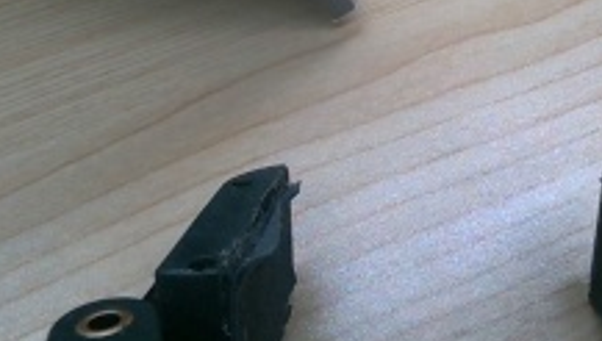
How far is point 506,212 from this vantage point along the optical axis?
11.1cm

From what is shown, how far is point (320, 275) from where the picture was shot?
109 millimetres

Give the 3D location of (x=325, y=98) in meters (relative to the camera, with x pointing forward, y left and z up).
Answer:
(0.133, -0.006, 0.016)

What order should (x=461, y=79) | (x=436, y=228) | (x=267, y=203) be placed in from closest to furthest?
(x=267, y=203), (x=436, y=228), (x=461, y=79)

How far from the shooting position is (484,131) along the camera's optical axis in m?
0.12

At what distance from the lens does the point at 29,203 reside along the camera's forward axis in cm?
12.5

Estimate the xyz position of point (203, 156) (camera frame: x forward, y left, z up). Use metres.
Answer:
(0.128, 0.019, 0.003)

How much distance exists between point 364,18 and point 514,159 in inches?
2.10

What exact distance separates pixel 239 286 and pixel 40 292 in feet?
0.19

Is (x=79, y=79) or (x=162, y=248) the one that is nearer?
(x=162, y=248)

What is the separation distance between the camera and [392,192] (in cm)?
11.7

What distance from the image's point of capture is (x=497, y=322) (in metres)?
0.10

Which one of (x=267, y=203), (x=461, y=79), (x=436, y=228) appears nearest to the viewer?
(x=267, y=203)

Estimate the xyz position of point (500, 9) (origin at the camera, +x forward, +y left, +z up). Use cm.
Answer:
(14.4, -5.0, 4.0)

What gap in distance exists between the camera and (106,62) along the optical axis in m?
0.15

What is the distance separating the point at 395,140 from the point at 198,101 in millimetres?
45

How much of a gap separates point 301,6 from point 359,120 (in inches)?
1.57

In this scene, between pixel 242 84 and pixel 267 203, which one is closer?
pixel 267 203

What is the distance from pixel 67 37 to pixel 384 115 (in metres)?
0.08

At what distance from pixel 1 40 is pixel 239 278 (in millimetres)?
114

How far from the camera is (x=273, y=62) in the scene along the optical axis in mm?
141

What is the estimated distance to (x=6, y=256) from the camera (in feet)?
0.39

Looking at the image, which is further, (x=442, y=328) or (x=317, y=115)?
(x=317, y=115)
